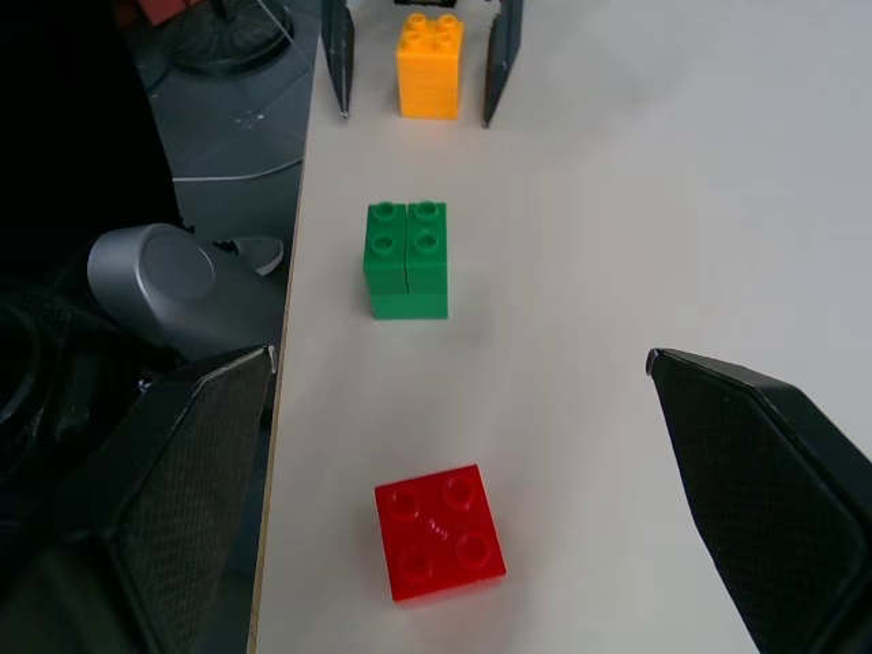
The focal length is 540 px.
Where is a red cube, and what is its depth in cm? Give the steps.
Pixel: (439, 529)
Opposite edges: (424, 475), (451, 591)
Size in the image = √((451 − 424)² + (591 − 475)²) = 119 px
Actual size ≈ 3.1 cm
Depth = focal length × actual size ÷ size in the image = 540 × 3.1 ÷ 119 = 14.1 cm
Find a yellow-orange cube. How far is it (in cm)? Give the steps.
Pixel: (432, 64)
Opposite edges: (397, 63), (460, 68)
Size in the image = √((460 − 397)² + (68 − 63)²) = 63 px
Actual size ≈ 3.0 cm
Depth = focal length × actual size ÷ size in the image = 540 × 3.0 ÷ 63 = 25.7 cm
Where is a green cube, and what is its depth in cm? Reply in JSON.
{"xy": [413, 258], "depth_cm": 19.3}
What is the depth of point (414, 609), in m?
0.16
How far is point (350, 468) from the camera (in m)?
0.19
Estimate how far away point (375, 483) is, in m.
0.18
